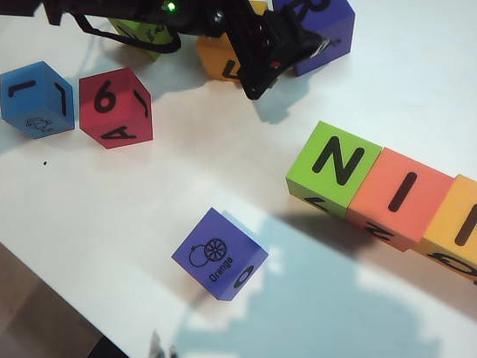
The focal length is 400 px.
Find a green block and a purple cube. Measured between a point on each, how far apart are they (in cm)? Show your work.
Green block: pixel (329, 172), depth ≈ 29.9 cm
Purple cube: pixel (216, 253), depth ≈ 31.1 cm
Gap across the image ≈ 10.5 cm
Depth gap = 31.1 − 29.9 = 1.2 cm
Straight-line distance = √(gap across the image² + depth gap²) = √(10.5² + 1.2²) = 10.6 cm
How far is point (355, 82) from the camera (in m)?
0.363
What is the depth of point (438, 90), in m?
0.342
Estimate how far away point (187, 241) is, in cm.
31.9
